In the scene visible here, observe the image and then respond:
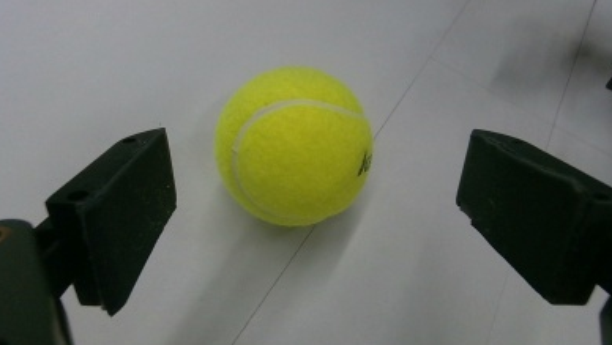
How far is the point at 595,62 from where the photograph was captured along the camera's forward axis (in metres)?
0.277

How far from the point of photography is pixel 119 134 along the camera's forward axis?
17.3cm

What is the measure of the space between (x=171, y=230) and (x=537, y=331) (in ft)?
0.579

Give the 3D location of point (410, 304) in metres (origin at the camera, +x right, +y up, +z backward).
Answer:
(0.048, -0.061, -0.157)

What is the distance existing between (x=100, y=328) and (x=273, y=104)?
0.361 feet

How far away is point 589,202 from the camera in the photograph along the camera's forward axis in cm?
6.4

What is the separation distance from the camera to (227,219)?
16.1 cm

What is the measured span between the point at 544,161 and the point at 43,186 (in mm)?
190

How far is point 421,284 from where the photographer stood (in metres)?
0.163

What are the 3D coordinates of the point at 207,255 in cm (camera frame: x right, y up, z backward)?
(-4.4, -3.7, -15.1)

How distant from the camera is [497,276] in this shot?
0.565 ft

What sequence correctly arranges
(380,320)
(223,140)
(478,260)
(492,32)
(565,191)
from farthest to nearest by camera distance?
(492,32) → (478,260) → (380,320) → (223,140) → (565,191)

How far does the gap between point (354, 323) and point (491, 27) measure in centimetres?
25.8

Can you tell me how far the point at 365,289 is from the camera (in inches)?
6.17

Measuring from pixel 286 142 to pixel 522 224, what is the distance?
71 millimetres

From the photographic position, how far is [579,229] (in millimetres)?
66

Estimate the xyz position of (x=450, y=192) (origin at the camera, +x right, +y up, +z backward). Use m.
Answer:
(0.080, -0.011, -0.192)

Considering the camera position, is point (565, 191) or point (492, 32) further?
point (492, 32)

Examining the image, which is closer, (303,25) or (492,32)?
(303,25)

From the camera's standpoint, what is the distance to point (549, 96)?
24.9 centimetres

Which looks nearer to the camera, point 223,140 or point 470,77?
point 223,140

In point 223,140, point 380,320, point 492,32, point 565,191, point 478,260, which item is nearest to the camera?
point 565,191

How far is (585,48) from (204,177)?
1.044ft
